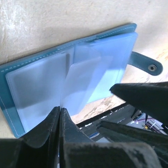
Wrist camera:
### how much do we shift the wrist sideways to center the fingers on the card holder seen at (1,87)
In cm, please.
4.4 left

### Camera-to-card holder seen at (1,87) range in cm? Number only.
11.7

